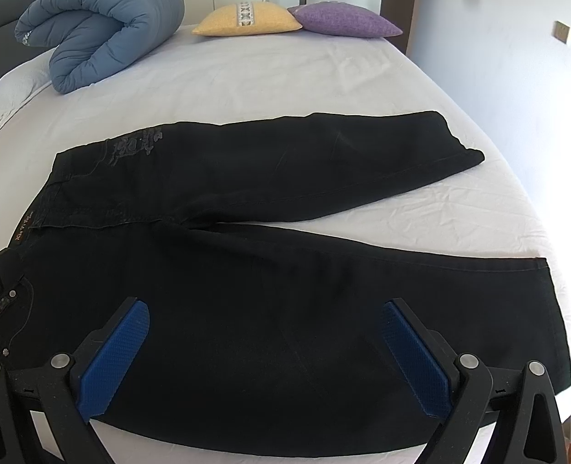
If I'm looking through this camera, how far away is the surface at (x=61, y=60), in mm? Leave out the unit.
672

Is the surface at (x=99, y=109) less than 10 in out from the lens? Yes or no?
No.

